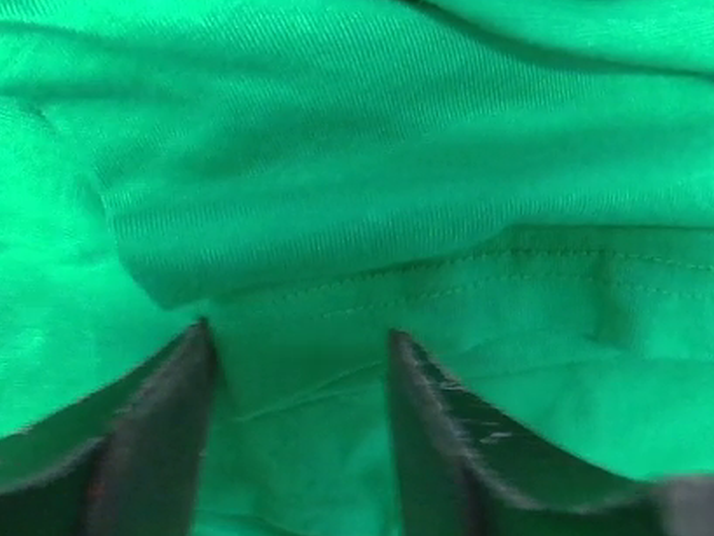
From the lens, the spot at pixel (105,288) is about 144 mm away.
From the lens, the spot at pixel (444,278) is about 146 mm away.
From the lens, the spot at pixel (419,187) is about 124 mm away.
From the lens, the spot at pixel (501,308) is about 149 mm away.
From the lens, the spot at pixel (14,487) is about 61 mm away.
